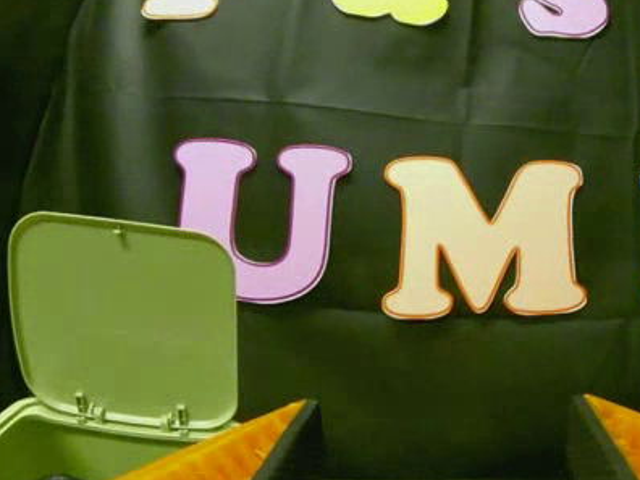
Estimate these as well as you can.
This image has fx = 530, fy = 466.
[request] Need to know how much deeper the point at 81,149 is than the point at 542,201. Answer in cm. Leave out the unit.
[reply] 14.9
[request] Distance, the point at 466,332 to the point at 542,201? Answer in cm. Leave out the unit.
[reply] 27.0
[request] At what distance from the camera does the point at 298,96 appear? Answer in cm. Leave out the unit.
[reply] 84.0
